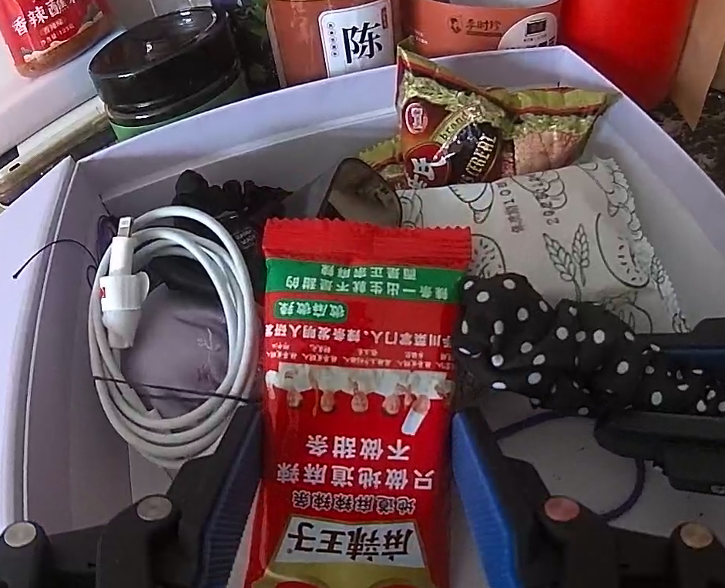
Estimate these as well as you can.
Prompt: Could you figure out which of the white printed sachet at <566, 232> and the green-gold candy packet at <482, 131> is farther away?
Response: The green-gold candy packet

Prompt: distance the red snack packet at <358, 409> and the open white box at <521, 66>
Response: 165 millimetres

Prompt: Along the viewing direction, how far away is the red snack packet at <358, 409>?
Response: 118 millimetres

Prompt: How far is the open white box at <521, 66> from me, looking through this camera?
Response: 187 millimetres

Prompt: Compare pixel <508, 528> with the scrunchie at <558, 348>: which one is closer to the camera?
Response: Pixel <508, 528>

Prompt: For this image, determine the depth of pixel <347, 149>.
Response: 199 millimetres

